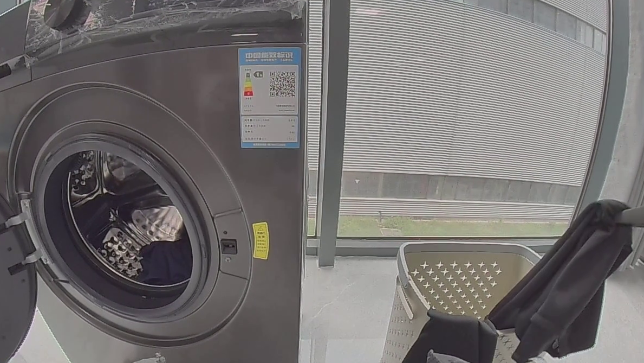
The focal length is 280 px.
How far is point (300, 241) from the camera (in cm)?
36.4
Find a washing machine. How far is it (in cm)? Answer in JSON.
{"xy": [137, 102], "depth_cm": 29.8}
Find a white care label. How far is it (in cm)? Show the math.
Position in the image: (271, 72)
Opposite edges: (270, 47), (270, 147)
Size in pixels = 147 − 47 = 100 px
True size ≈ 10.8 cm
Depth = focal length × true size ÷ size in pixels = 280 × 10.8 ÷ 100 = 30.2 cm
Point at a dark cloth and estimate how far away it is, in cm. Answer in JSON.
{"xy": [459, 336], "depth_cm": 38.6}
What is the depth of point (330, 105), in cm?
87.8
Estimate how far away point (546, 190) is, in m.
1.142
